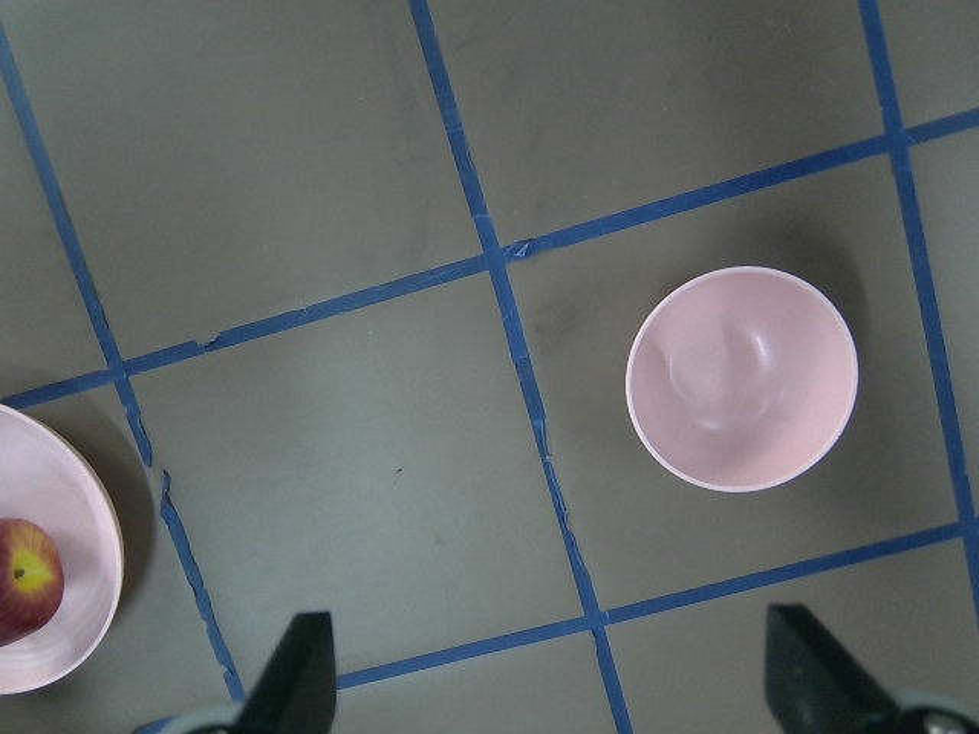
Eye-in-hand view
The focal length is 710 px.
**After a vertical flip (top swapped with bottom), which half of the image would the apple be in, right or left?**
left

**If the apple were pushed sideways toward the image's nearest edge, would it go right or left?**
left

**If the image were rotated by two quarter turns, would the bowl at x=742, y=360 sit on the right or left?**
left

